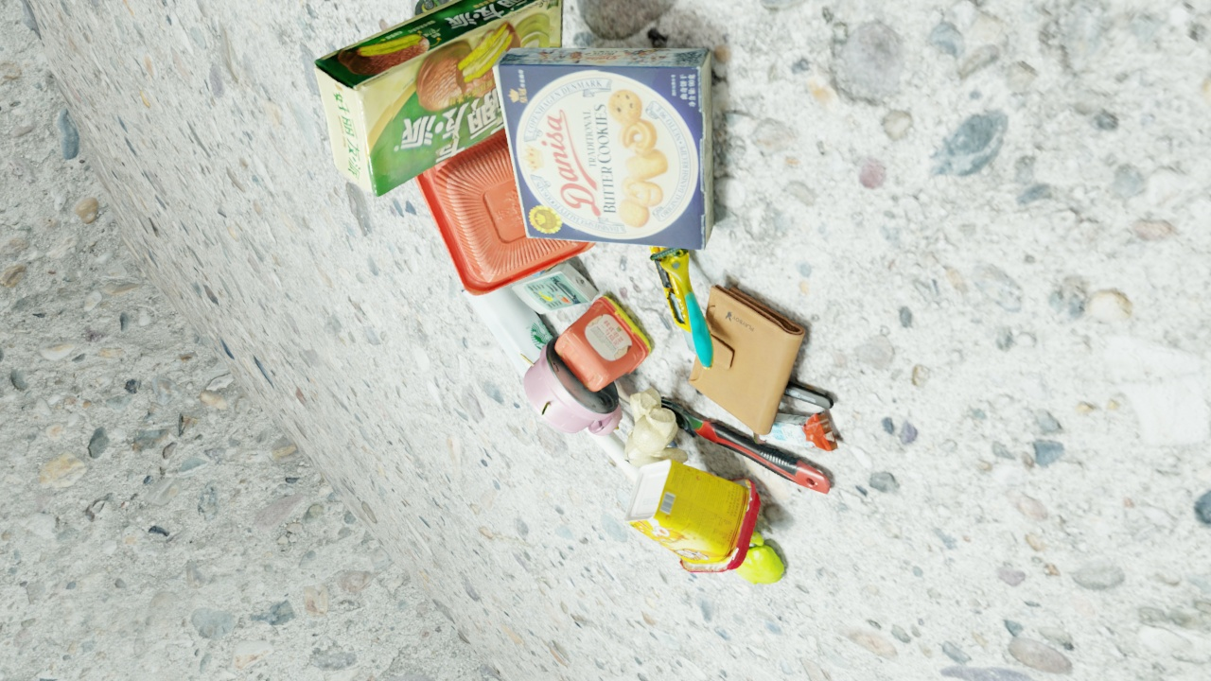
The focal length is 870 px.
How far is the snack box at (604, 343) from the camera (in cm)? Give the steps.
Edges: (628, 314), (571, 372)
True size across the line of sight ≈ 9.6 cm
Size in pixels = √((628 − 571)² + (372 − 314)²) = 81 px
Depth = focal length × true size / size in pixels = 870 × 9.6 / 81 = 103.1 cm
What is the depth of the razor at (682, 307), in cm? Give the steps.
Edges: (665, 248), (710, 367)
True size across the line of sight ≈ 12.6 cm
Size in pixels = √((710 − 665)² + (367 − 248)²) = 127 px
Depth = focal length × true size / size in pixels = 870 × 12.6 / 127 = 86.3 cm
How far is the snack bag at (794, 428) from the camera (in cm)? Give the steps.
Edges: (760, 436), (836, 448)
True size across the line of sight ≈ 8.0 cm
Size in pixels = √((836 − 760)² + (448 − 436)²) = 77 px
Depth = focal length × true size / size in pixels = 870 × 8.0 / 77 = 90.4 cm
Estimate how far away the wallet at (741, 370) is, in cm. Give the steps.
Edges: (763, 303), (723, 409)
True size across the line of sight ≈ 11.4 cm
Size in pixels = √((763 − 723)² + (409 − 303)²) = 113 px
Depth = focal length × true size / size in pixels = 870 × 11.4 / 113 = 87.8 cm
